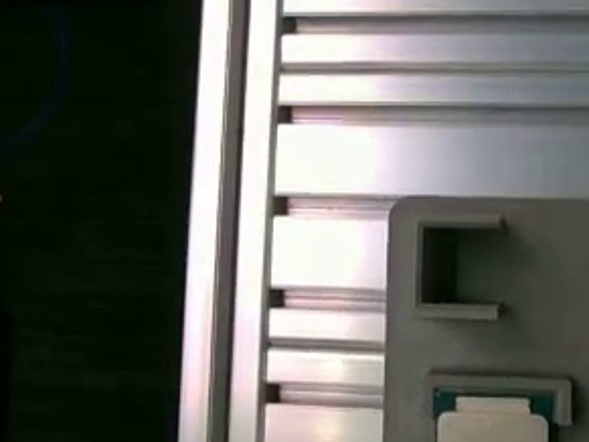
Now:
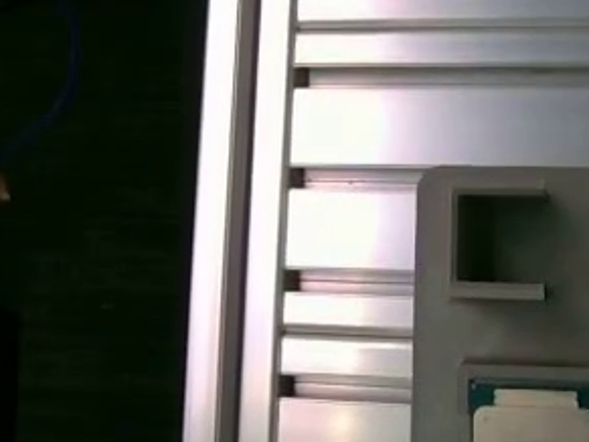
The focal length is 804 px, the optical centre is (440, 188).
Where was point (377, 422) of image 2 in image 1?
[354, 425]
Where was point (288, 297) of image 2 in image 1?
[273, 312]
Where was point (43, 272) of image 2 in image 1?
[34, 272]
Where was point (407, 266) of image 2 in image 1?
[380, 286]
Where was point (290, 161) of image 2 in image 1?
[274, 190]
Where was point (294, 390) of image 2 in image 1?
[279, 396]
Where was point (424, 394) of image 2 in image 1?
[393, 401]
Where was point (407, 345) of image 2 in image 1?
[380, 357]
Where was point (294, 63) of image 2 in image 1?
[278, 101]
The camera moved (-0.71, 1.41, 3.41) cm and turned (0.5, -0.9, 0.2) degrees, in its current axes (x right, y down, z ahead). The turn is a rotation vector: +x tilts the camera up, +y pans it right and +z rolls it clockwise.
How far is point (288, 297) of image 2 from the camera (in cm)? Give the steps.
Same point in image 1: (273, 312)
Lens distortion: small
Without the rotation = (273, 312) rotated by (-0.5, 0.9, -0.2) degrees = (286, 319)
Disparity in y = 319 - 297 = 22 px
Pixels from centre = 319 - 188 = 131 px
Depth = (focal length * move down - pixels from centre * move ahead) / disparity = (804 * 1.41 - 131 * 3.41) / 22 = (1133.64 - 446.71) / 22 = 686.93 / 22 = 31.2 cm
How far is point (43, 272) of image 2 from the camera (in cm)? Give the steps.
Same point in image 1: (34, 272)
Lens distortion: small
Without the rotation = (34, 272) rotated by (-0.5, 0.9, -0.2) degrees = (50, 280)
Disparity in y = 280 - 272 = 8 px, too small to triangulate
Depth by eye: about 112.9 cm
